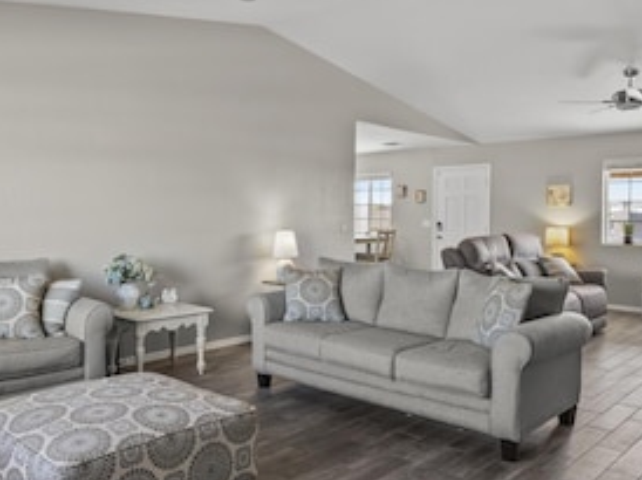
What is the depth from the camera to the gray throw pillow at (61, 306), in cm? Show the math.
Opposite edges: (74, 278), (47, 335)
True size parallel to the image plane: about 41.7 cm
Size in the image = sqrt((74 - 47)^2 + (335 - 278)^2) = 63 px
Focal length: about 650 px
Depth = focal length * true size / size in the image = 650 * 41.7 / 63 = 430.2 cm
